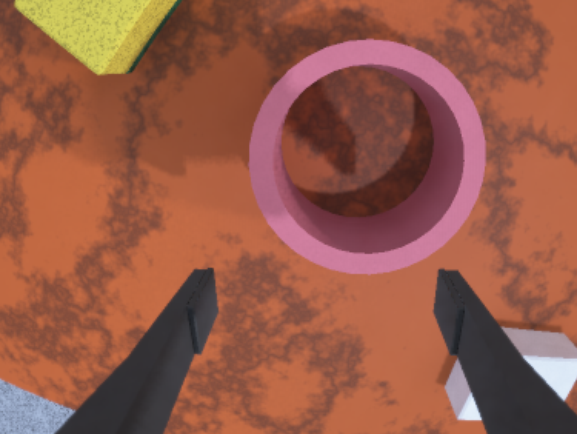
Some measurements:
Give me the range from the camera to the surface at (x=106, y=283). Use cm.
25.0
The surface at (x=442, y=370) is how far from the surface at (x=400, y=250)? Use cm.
12.0
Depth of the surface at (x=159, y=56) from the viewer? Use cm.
20.8
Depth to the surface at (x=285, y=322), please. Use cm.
25.0
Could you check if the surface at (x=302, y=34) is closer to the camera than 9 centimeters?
No.
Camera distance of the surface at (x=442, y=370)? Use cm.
25.7
